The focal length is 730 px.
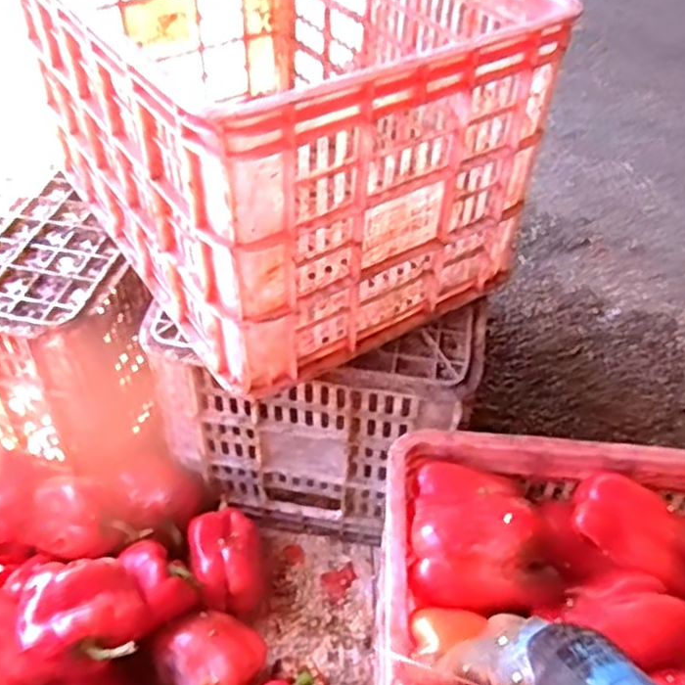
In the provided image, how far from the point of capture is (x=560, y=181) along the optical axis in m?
1.519

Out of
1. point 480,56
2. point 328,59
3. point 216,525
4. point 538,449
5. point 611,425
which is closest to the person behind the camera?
point 480,56

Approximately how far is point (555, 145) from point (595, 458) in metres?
1.163

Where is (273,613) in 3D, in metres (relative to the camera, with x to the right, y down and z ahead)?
(-0.079, 0.307, 0.833)

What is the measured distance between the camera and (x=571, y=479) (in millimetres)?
669

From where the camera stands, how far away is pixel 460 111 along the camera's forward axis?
0.590 metres

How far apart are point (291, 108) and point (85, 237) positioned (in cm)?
45.8

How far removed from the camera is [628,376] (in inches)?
44.14

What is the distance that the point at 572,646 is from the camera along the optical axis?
1.339 feet

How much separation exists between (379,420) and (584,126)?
4.085ft

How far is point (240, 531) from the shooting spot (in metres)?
0.834

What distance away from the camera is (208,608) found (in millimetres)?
771

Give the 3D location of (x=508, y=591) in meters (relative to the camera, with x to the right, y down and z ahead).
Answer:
(0.122, 0.183, 0.544)

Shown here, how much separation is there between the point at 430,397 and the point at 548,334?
544mm

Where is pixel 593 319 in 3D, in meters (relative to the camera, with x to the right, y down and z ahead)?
(0.411, -0.038, 1.215)

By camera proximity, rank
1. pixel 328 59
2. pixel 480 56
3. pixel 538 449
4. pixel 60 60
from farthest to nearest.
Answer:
pixel 328 59 → pixel 60 60 → pixel 538 449 → pixel 480 56

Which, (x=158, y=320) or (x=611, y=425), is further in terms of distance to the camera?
(x=611, y=425)

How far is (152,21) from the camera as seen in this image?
2.978 feet

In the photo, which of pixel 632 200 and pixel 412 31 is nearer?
pixel 412 31

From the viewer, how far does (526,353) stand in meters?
1.154

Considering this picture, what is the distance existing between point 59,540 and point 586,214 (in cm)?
112.2

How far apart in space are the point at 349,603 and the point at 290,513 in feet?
0.412

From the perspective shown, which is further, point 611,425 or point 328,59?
point 611,425
